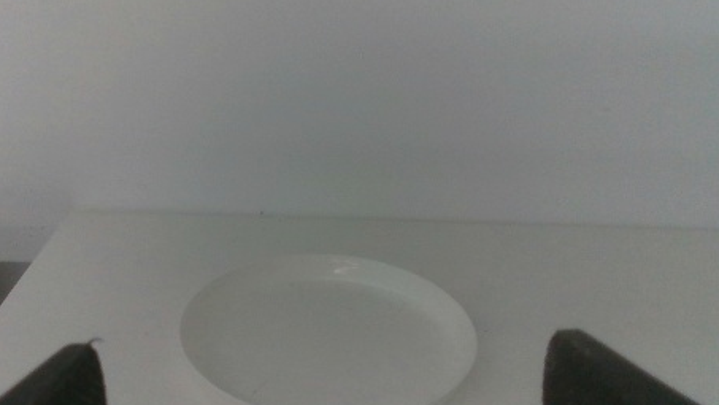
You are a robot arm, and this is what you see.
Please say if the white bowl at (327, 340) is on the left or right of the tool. Right.
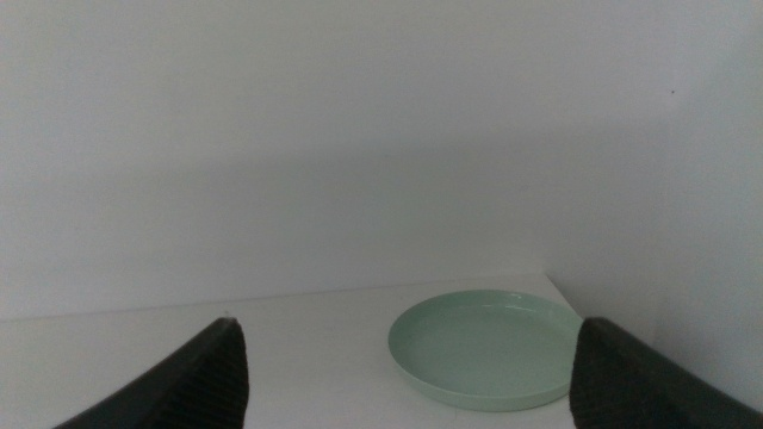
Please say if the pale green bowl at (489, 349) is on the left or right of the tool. Right.
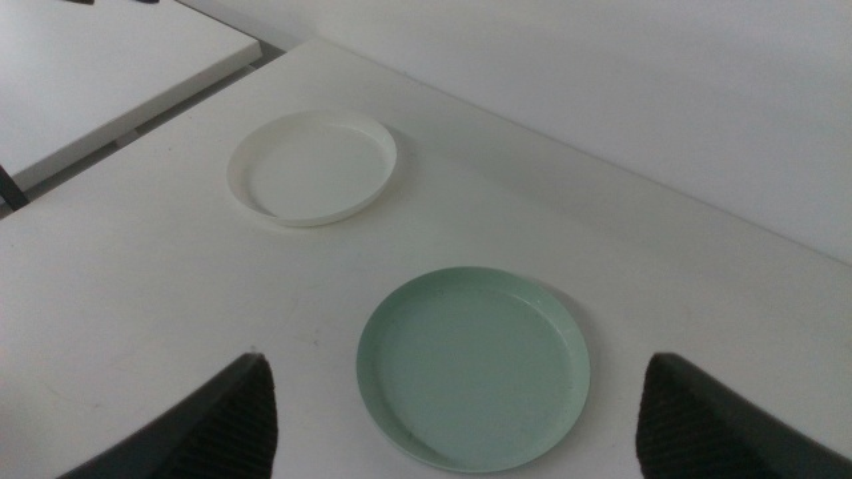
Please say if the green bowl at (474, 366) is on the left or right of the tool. Right.
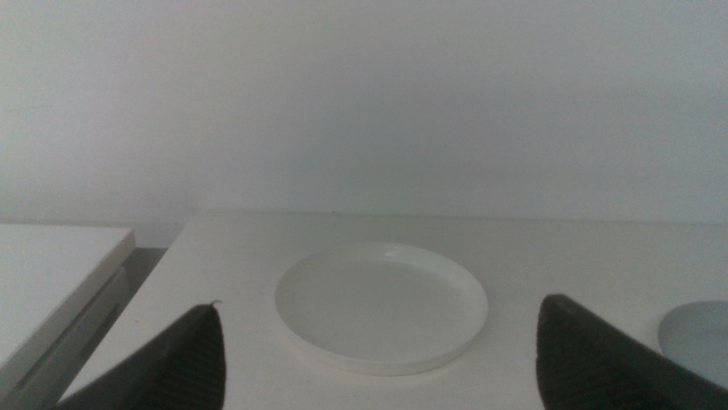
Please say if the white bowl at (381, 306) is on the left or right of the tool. Right.
